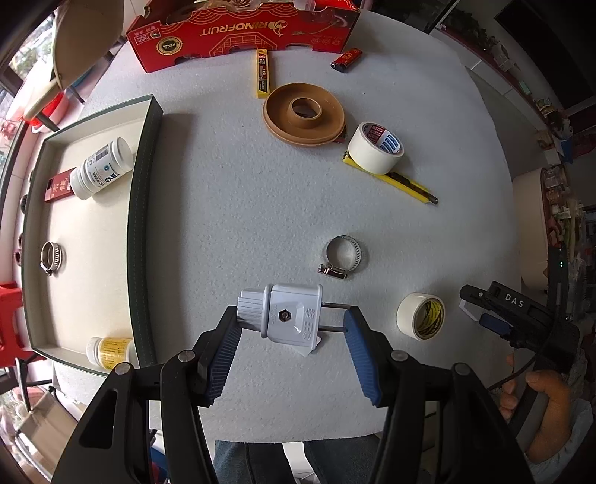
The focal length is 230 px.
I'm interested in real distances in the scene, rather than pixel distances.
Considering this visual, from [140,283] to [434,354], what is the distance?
33.4 cm

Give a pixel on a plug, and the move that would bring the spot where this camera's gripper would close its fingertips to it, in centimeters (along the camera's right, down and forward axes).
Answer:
[287, 317], offset (-0.2, -0.4, -2.3)

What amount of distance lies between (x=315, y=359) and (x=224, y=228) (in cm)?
15.2

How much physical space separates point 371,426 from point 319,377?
11.1 centimetres

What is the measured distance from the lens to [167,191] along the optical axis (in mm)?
197

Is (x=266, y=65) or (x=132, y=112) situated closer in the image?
(x=132, y=112)

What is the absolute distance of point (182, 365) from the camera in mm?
68

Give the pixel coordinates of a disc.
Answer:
(304,113)

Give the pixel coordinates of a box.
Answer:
[242,29]

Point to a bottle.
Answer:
[102,167]

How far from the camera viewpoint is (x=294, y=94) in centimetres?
20.2

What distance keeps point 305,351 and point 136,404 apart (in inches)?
6.49

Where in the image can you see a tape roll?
[421, 317]

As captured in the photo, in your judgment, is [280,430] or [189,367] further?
[280,430]

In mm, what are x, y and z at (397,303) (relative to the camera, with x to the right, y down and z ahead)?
(112, 53, 221)

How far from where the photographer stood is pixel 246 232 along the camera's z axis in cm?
20.5

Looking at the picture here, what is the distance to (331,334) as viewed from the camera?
210mm

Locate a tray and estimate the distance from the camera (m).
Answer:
(140, 231), 0.178 m

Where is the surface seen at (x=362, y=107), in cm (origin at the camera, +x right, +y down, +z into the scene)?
(8.7, -18.1, 23.3)

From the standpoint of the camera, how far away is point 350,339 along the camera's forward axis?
0.10 metres

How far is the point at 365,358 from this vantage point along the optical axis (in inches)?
3.15

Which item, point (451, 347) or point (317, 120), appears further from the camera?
point (451, 347)

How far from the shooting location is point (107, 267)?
17.9 cm
